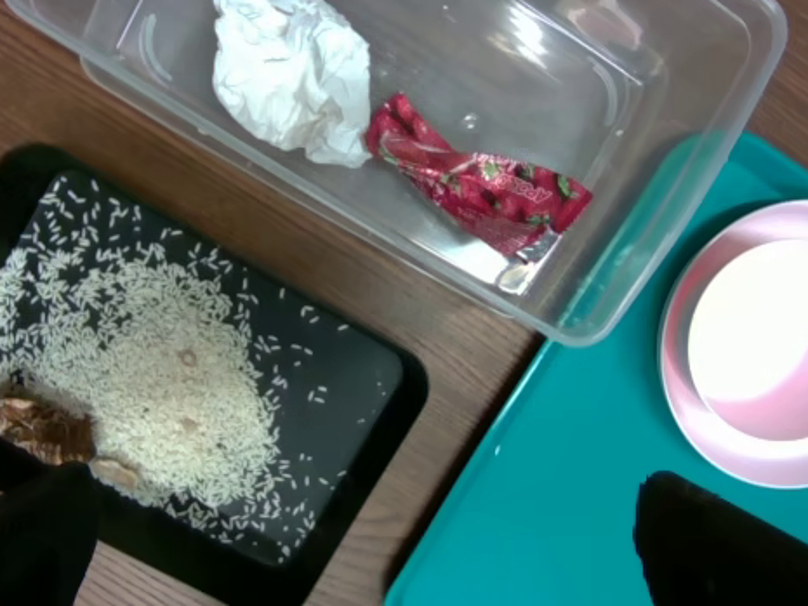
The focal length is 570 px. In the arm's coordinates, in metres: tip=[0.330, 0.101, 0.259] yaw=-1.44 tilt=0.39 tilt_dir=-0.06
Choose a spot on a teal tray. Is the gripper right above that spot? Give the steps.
Teal tray: at (525, 544)
Where the gripper would land: (336, 317)
Error right in the image ≈ 0.127 m
Error up in the image ≈ -0.155 m
Image right, in the arm's axes = (cos(yaw), sin(yaw)) = (cos(-1.44), sin(-1.44)) = (0.130, -0.991)
Image up, in the arm's axes = (-sin(yaw), cos(yaw)) = (0.991, 0.130)
Move = error right * image right + error up * image up = 0.127 * (0.130, -0.991) + (-0.155) * (0.991, 0.130) = (-0.137, -0.146) m
Goal = tip + move = (0.330, 0.101) + (-0.137, -0.146) = (0.193, -0.045) m
Length of the move = sqrt((-0.137)^2 + (-0.146)^2) = 0.200 m
Lined up (within 0.02 m)? 0.200 >= 0.02, so no
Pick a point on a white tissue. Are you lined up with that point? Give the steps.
White tissue: at (292, 51)
Where the gripper would land: (336, 317)
Error right in the image ≈ -0.026 m
Error up in the image ≈ 0.150 m
Image right, in the arm's axes = (cos(yaw), sin(yaw)) = (cos(-1.44), sin(-1.44)) = (0.130, -0.991)
Image up, in the arm's axes = (-sin(yaw), cos(yaw)) = (0.991, 0.130)
Move = error right * image right + error up * image up = -0.026 * (0.130, -0.991) + 0.150 * (0.991, 0.130) = (0.145, 0.045) m
Goal = tip + move = (0.330, 0.101) + (0.145, 0.045) = (0.475, 0.146) m
Length of the move = sqrt(0.145^2 + 0.045^2) = 0.152 m
Lined up (within 0.02 m)? 0.152 >= 0.02, so no
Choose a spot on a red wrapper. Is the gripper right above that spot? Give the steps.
Red wrapper: at (509, 198)
Where the gripper would land: (336, 317)
Error right in the image ≈ 0.093 m
Error up in the image ≈ 0.070 m
Image right, in the arm's axes = (cos(yaw), sin(yaw)) = (cos(-1.44), sin(-1.44)) = (0.130, -0.991)
Image up, in the arm's axes = (-sin(yaw), cos(yaw)) = (0.991, 0.130)
Move = error right * image right + error up * image up = 0.093 * (0.130, -0.991) + 0.070 * (0.991, 0.130) = (0.081, -0.083) m
Goal = tip + move = (0.330, 0.101) + (0.081, -0.083) = (0.411, 0.018) m
Length of the move = sqrt(0.081^2 + (-0.083)^2) = 0.116 m
Lined up (within 0.02 m)? 0.116 >= 0.02, so no
